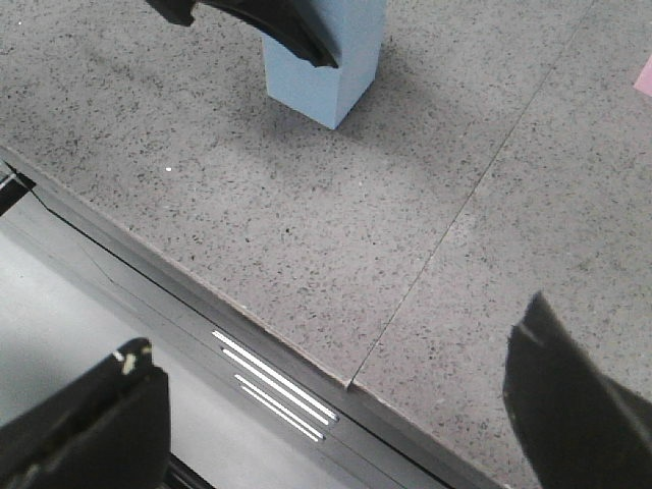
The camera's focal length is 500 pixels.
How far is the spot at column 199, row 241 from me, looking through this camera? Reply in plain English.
It's 31.6 cm away.

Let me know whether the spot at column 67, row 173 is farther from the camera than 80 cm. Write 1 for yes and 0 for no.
0

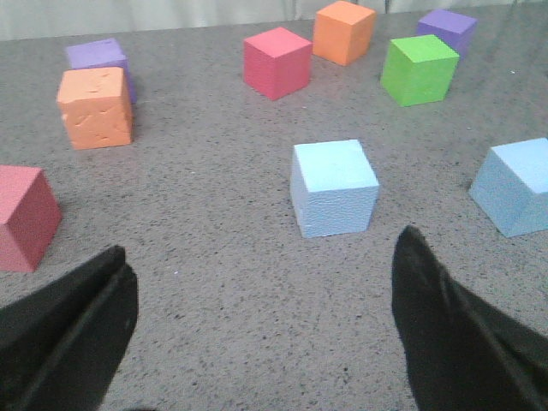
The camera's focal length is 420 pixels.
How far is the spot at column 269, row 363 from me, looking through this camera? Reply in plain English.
It's 29.5 cm away.

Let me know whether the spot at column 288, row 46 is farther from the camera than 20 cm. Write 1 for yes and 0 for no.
1

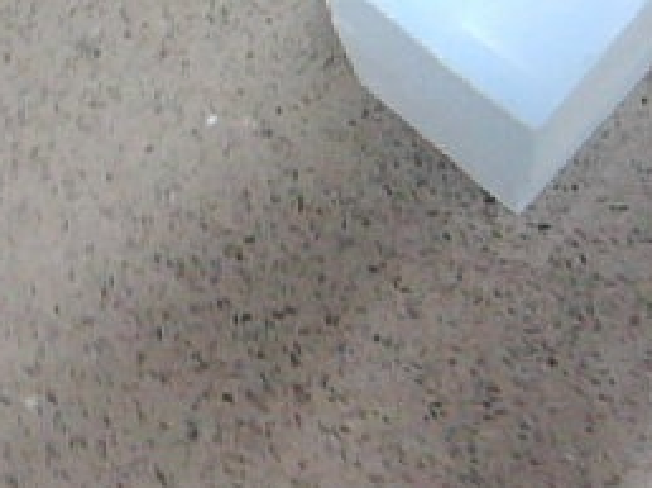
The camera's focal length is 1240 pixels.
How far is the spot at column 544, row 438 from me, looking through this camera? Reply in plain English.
It's 32.8 cm away.

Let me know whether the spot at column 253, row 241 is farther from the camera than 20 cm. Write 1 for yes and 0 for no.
1

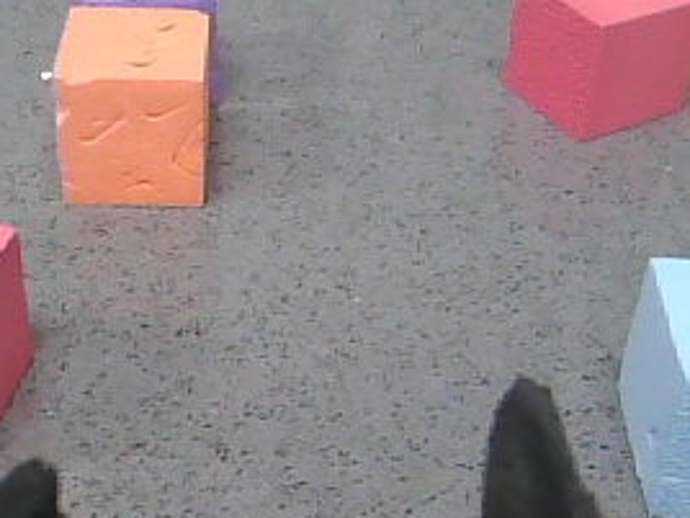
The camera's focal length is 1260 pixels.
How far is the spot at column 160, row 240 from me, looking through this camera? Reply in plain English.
It's 51.5 cm away.

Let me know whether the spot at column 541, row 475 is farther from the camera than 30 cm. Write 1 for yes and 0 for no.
0

